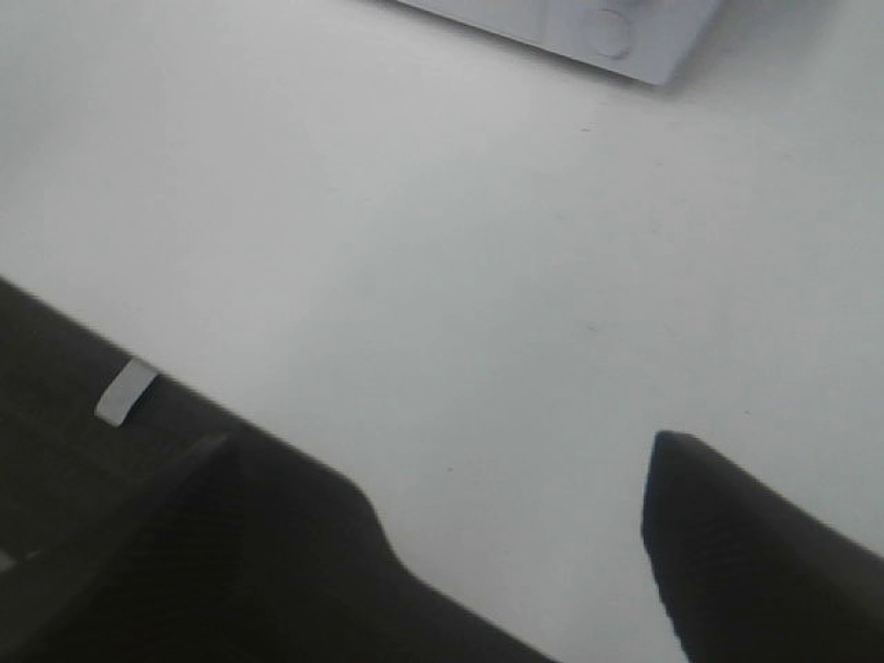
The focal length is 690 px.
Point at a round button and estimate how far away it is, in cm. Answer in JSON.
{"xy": [609, 26], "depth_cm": 45.7}
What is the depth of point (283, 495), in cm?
37.0
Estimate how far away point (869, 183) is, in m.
0.43
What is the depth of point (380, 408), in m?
0.39
